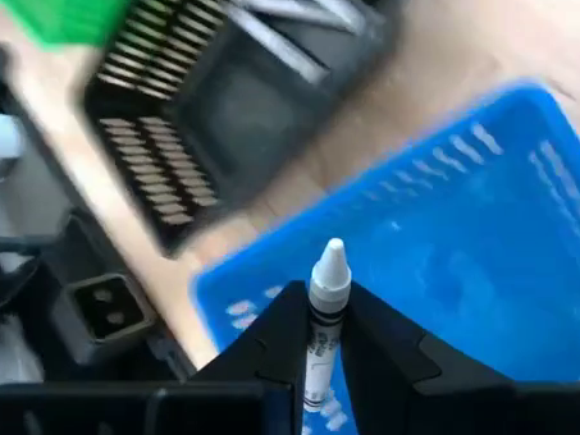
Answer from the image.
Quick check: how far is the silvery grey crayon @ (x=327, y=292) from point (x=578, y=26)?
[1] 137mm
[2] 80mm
[1] 137mm
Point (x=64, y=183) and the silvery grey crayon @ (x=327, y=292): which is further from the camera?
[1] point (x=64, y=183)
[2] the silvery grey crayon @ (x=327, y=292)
[1] point (x=64, y=183)
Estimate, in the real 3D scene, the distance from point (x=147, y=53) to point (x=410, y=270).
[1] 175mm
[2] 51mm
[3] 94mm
[1] 175mm
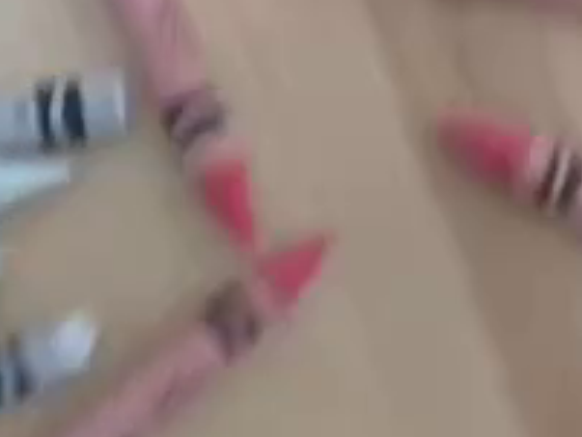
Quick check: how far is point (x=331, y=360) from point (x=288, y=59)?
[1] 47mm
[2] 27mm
[1] 47mm
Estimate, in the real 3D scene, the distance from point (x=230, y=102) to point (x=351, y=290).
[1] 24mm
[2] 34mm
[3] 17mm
[2] 34mm
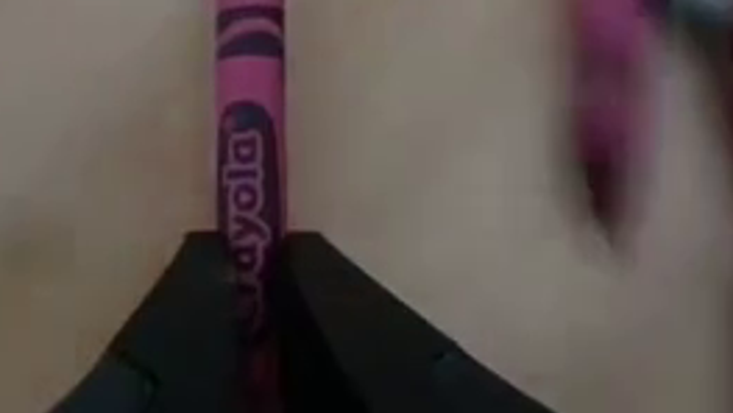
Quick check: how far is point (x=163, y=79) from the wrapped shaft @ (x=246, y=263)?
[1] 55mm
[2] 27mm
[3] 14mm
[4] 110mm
[2] 27mm
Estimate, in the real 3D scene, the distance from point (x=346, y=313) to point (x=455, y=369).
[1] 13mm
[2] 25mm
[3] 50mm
[1] 13mm
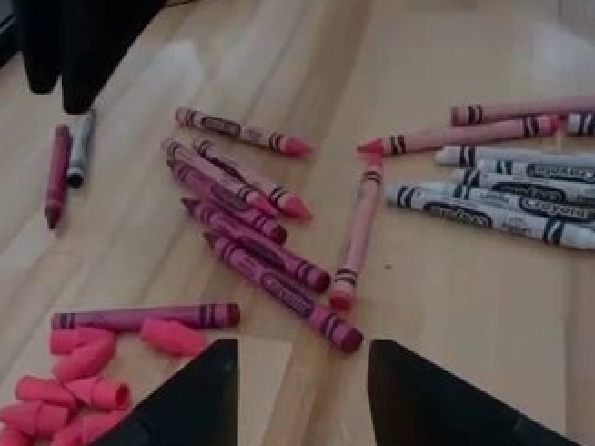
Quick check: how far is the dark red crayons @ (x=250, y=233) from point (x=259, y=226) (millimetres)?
7mm
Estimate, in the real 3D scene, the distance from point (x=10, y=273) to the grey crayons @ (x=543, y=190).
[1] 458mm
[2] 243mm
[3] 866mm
[2] 243mm
